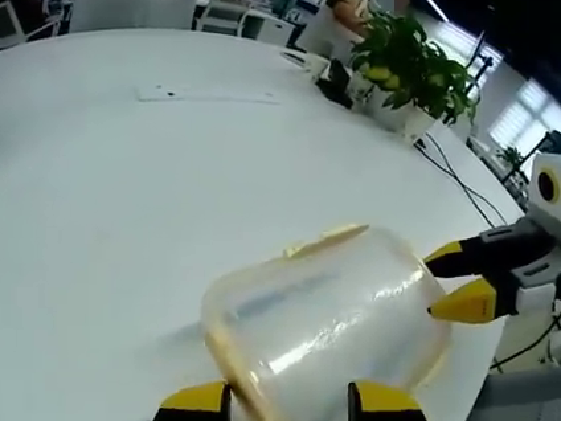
[INFO] the point at column 428, row 186 depth: 55.5 cm
[INFO] the white table at column 72, row 207 distance from lens: 19.9 cm
[INFO] the point at column 102, row 238 depth: 19.3 cm
[INFO] true distance the point at column 402, row 74 to the white table at column 72, row 207: 71.8 cm
[INFO] point-to-point distance the point at column 334, row 195–the point at column 428, row 186: 32.2 cm
[INFO] point-to-point distance the point at column 471, row 189–the point at column 102, row 238: 93.8 cm
